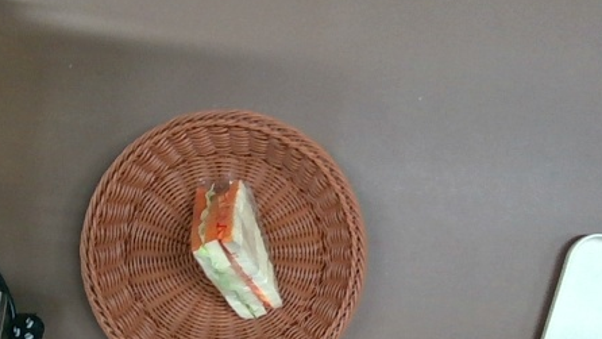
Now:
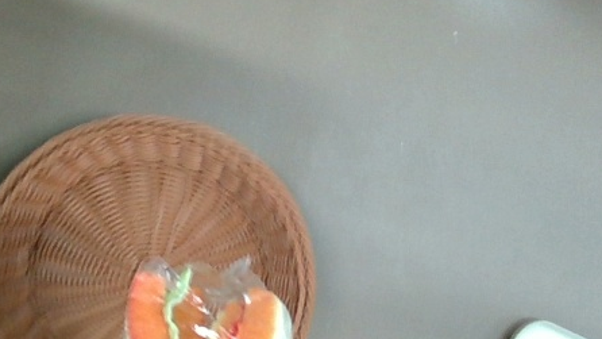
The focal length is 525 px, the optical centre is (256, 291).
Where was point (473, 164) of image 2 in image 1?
[490, 101]
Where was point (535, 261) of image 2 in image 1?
[573, 179]
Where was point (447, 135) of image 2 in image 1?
[460, 81]
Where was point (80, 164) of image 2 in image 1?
[152, 165]
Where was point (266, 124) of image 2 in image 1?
[297, 106]
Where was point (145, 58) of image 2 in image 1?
[189, 74]
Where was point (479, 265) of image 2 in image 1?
[518, 192]
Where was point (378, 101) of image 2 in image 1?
[391, 66]
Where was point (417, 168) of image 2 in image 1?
[439, 115]
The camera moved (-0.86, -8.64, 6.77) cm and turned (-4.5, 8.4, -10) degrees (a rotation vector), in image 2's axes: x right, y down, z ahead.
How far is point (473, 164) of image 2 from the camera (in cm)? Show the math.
In image 1: (490, 101)
Lens distortion: small
With the camera's turn undone = (490, 101) rotated by (4.5, -8.4, 10) degrees = (440, 102)
Disparity in y = 102 − 164 = -62 px
Pixels from centre = 102 − 291 = -189 px
Depth = (focal length × move down − pixels from centre × move ahead) / disparity = (525 × (-8.64) − (-189) × 6.77) / (-62) = (-4536 − (-1279.53)) / (-62) = -3256.47 / (-62) = 52.5 cm
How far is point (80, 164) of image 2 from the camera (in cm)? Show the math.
In image 1: (152, 165)
Lens distortion: small
With the camera's turn undone = (152, 165) rotated by (4.5, -8.4, 10) degrees = (95, 90)
Disparity in y = 90 − 164 = -74 px
Pixels from centre = 90 − 291 = -201 px
Depth = (focal length × move down − pixels from centre × move ahead) / disparity = (525 × (-8.64) − (-201) × 6.77) / (-74) = (-4536 − (-1360.77)) / (-74) = -3175.23 / (-74) = 42.9 cm
